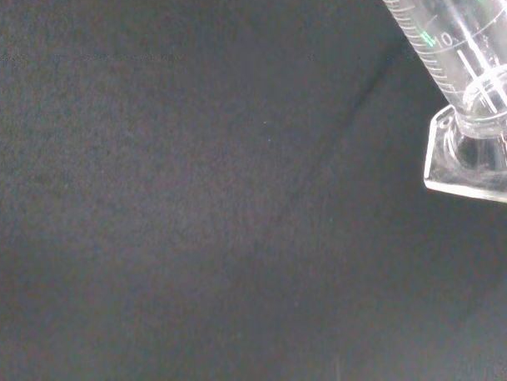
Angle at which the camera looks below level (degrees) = 58
